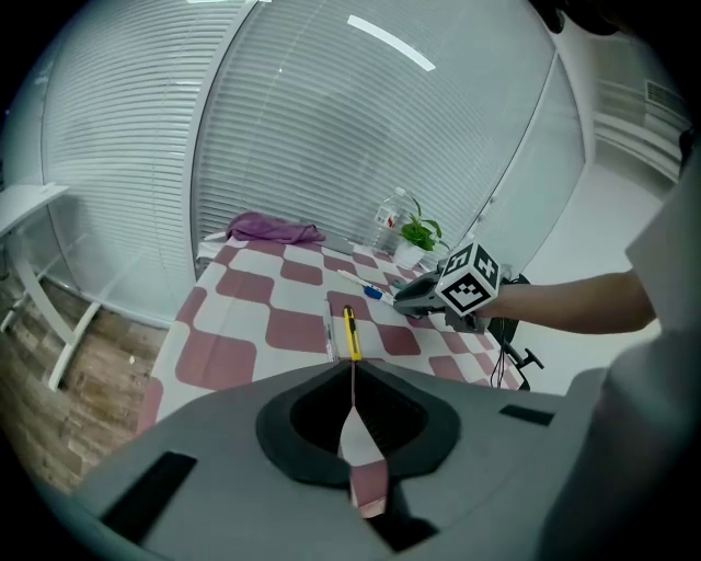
Is the surface at 432,348 more distant from the camera than 100mm? yes
Of the surface at 271,260 and the surface at 480,226, which sits deeper in the scene? the surface at 480,226
What's the depth of the surface at 456,161 in this frame (millimeters)? approximately 494mm
Which one is farther, camera-wise: the surface at 438,182 or the surface at 214,244? the surface at 438,182
I want to know how far the surface at 392,375 is from the camera. I need it in millimeters. approximately 84mm
